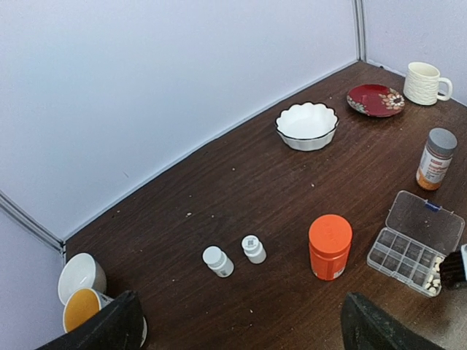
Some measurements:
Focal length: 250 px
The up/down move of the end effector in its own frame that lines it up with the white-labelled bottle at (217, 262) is 6.3 in down.
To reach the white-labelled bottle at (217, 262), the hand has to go left.
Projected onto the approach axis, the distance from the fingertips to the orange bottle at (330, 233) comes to 6.2 in.
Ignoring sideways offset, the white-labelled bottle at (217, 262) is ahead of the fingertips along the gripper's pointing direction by 8.0 in.
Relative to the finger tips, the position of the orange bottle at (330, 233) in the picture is higher.
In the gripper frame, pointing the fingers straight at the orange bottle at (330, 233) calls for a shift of 4.0 in to the right and 3.1 in down.
